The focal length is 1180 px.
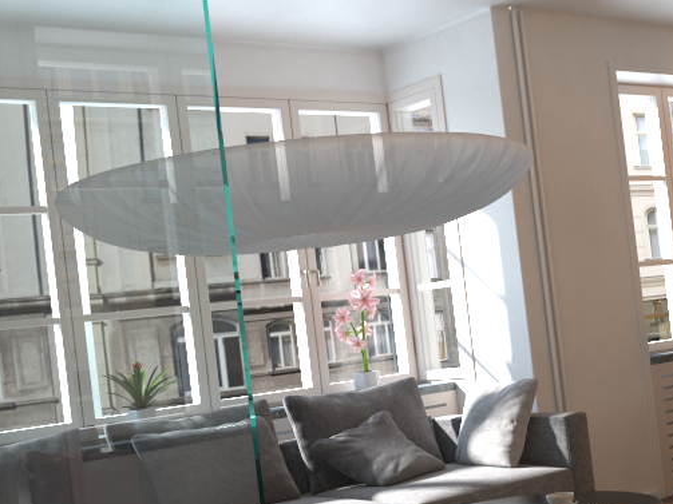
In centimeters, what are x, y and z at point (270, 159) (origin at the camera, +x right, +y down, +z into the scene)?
(-16, -23, 303)

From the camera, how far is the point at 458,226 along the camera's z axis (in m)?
6.58

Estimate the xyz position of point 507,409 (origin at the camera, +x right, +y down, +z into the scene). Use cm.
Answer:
(82, 76, 560)

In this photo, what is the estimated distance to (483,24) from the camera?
6349 mm

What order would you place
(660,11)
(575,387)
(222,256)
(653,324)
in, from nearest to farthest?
(222,256), (575,387), (660,11), (653,324)

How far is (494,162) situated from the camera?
3.32 meters

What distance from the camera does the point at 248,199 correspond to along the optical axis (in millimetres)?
3130

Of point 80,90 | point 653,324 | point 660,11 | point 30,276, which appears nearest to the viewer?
point 80,90

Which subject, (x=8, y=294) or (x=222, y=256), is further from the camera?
(x=8, y=294)

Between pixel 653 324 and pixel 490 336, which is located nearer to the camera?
pixel 490 336

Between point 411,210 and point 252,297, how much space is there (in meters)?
51.9

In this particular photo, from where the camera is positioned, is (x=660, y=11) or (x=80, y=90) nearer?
(x=80, y=90)

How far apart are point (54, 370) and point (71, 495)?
252 millimetres

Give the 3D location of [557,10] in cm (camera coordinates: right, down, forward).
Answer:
(122, -133, 652)

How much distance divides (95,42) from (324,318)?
53.0 m

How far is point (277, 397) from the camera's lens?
6.34m

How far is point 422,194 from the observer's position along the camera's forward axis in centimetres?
327

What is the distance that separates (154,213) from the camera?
2038 millimetres

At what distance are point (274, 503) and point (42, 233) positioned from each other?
3032 millimetres

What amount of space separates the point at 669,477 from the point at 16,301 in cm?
502

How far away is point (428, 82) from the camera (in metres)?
6.72

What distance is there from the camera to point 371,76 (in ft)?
23.0

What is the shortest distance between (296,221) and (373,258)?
52.5m
